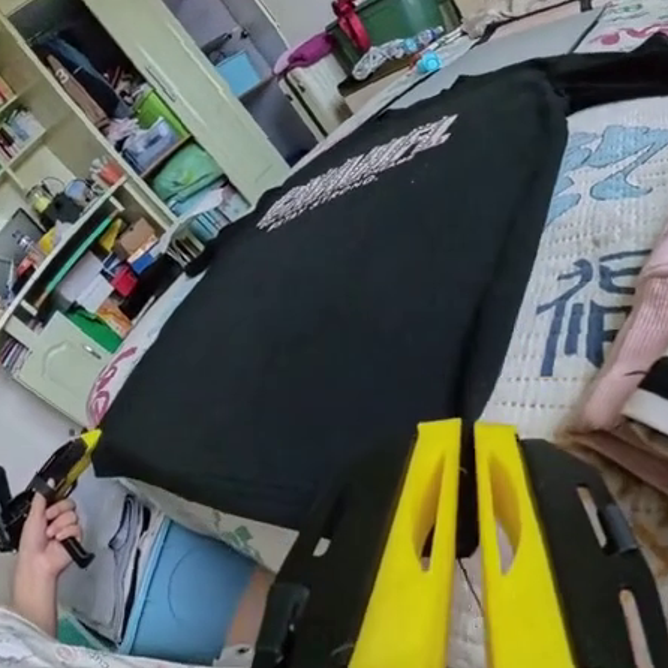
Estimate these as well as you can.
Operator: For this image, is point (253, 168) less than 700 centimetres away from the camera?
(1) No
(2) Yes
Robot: 2
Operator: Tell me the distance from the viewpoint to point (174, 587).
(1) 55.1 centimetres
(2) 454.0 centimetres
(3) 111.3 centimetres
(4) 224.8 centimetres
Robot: 3
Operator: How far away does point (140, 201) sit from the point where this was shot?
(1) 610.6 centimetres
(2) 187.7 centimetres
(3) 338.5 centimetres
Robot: 3
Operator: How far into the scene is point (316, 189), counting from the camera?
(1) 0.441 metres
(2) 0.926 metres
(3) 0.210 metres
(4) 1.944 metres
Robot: 2
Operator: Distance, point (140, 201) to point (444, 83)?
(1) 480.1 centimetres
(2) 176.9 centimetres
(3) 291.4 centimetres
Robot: 3
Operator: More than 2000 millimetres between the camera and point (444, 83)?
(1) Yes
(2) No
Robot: 2
